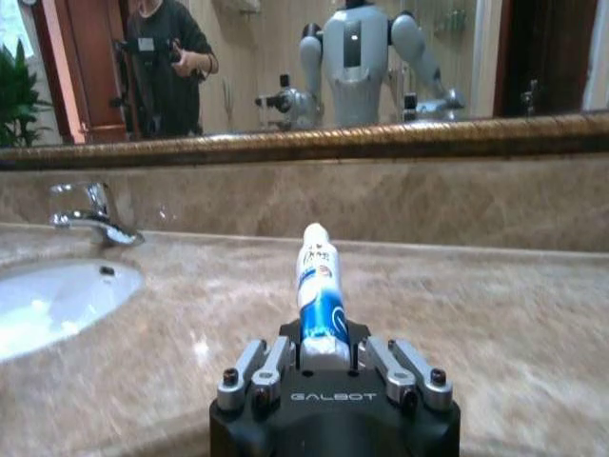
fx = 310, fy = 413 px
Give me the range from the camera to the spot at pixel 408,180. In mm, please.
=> About 584 millimeters
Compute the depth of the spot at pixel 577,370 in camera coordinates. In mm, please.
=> About 322 millimeters
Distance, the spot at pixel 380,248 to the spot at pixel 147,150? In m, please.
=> About 0.578 meters
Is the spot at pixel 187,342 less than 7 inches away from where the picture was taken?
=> No
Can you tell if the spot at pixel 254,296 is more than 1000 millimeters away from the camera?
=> No
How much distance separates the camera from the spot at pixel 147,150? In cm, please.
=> About 75.0 centimeters
